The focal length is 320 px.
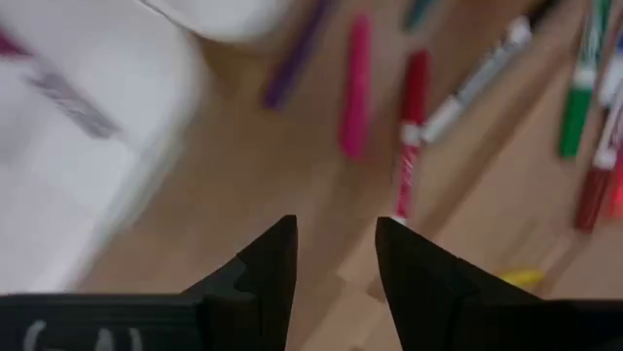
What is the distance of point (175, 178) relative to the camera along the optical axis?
8.15 inches

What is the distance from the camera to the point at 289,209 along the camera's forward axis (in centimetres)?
21.5

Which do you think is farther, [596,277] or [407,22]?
[596,277]

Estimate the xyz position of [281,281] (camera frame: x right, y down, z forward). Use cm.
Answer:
(-0.8, 2.4, 7.5)

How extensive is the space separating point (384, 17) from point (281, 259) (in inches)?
6.96

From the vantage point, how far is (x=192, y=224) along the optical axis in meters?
0.21

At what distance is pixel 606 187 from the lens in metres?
0.22

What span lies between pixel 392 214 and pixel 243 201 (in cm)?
10.2

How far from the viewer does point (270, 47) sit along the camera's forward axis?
0.19 m

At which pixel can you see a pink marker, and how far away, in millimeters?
(355, 87), 195 millimeters

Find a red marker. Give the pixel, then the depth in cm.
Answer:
(411, 123), 20.3 cm

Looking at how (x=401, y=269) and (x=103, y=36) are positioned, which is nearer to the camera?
(x=401, y=269)

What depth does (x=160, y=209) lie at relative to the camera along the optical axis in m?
0.21

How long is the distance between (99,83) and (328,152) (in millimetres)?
149

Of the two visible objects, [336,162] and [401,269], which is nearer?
[401,269]

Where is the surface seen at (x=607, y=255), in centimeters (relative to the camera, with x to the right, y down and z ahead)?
(21.9, 5.8, 23.2)

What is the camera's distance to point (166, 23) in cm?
18.8

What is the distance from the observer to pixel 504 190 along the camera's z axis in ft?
0.72

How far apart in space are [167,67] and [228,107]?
0.04 metres
